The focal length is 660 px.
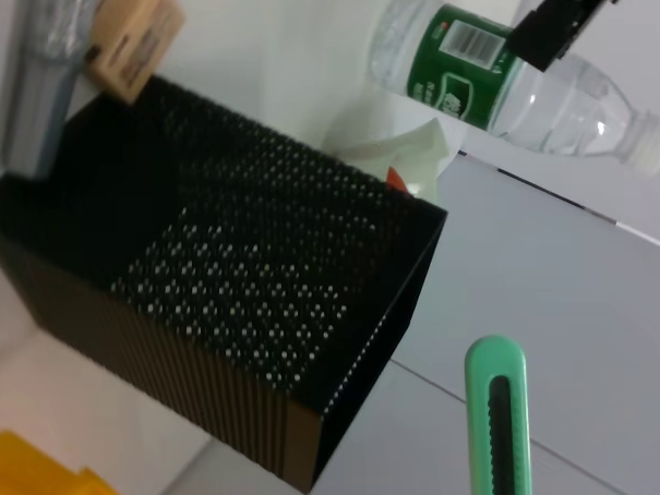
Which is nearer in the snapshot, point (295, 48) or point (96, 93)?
point (96, 93)

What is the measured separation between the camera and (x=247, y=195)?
185 millimetres

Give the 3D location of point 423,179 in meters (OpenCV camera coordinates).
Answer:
(0.069, -0.050, 0.488)

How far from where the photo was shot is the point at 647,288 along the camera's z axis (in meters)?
0.774

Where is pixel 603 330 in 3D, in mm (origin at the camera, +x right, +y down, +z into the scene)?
(289, 88, 700)

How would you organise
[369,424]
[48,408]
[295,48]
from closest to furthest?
[48,408] → [295,48] → [369,424]

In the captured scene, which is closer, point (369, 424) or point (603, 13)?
point (369, 424)

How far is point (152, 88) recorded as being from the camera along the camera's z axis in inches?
8.04

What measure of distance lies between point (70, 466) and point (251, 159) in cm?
19.8

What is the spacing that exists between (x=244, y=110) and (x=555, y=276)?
21.89 inches

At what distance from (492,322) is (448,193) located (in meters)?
0.218

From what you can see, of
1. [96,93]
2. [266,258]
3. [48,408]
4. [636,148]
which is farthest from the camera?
[636,148]

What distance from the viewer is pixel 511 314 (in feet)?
2.256

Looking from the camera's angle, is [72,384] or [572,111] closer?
[72,384]

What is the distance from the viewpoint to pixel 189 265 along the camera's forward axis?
172 millimetres

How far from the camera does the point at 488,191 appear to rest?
86.2 cm

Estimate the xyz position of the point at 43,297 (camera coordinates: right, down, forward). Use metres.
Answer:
(-0.085, 0.015, 0.199)

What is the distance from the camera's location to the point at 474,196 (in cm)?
84.5

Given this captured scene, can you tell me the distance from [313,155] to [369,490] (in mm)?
380

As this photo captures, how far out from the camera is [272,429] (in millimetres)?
176

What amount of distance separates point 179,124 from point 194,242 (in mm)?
42

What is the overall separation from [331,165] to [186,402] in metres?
0.085

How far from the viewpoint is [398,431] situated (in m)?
0.550
